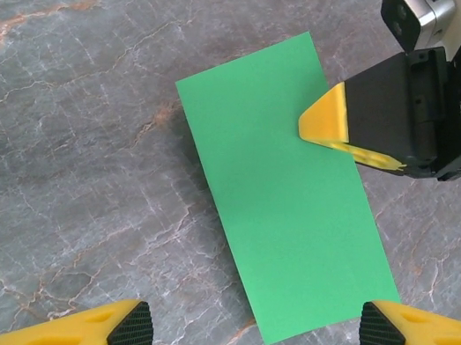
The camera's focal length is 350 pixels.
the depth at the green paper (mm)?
approximately 222mm

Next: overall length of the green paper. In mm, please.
approximately 181mm

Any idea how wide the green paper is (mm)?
approximately 92mm

